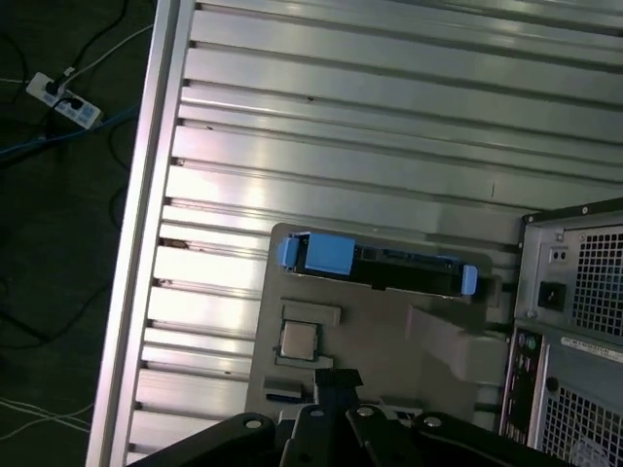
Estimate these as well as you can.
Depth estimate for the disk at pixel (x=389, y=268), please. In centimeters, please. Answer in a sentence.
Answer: The distance between the lens and the disk at pixel (x=389, y=268) is 22 centimeters.
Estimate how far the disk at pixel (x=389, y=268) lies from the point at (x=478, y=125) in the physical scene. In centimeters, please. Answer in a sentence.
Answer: The distance from the point at (x=478, y=125) to the disk at pixel (x=389, y=268) is 25 centimeters.
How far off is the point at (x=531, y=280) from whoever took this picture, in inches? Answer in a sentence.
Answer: The point at (x=531, y=280) sits 15 inches from the camera.
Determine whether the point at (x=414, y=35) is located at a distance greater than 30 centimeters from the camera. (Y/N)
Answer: Y.
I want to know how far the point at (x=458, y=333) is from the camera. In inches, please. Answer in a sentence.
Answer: The range from the camera to the point at (x=458, y=333) is 10 inches.
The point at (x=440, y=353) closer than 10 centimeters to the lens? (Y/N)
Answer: N.
